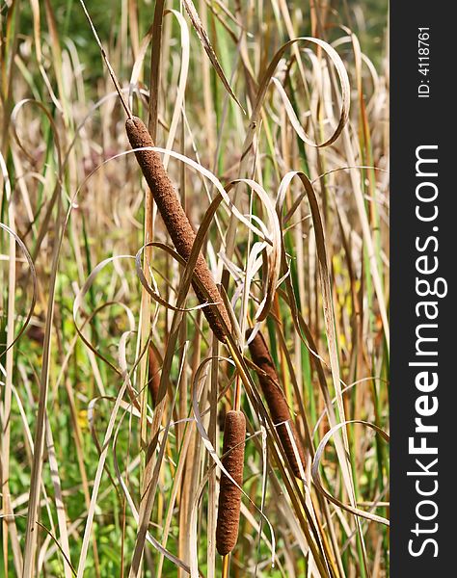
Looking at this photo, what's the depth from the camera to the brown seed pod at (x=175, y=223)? It's roughly 101.5 cm from the lens.
